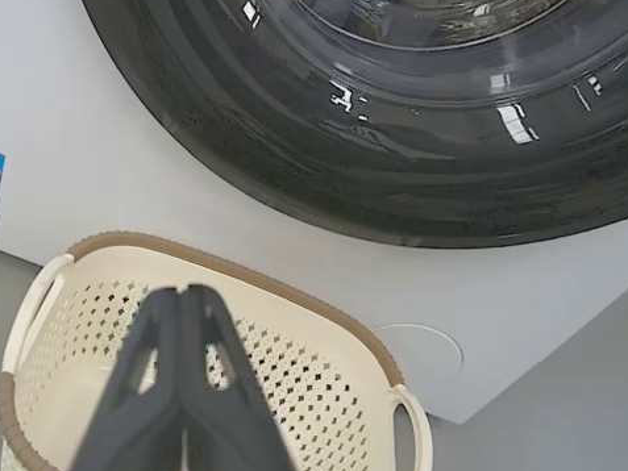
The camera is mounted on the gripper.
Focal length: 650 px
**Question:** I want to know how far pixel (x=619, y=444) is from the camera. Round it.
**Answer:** The range from the camera to pixel (x=619, y=444) is 0.81 m.

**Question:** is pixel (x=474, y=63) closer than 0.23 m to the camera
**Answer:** no

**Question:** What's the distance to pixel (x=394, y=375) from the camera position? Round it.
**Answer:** The depth of pixel (x=394, y=375) is 0.51 m.

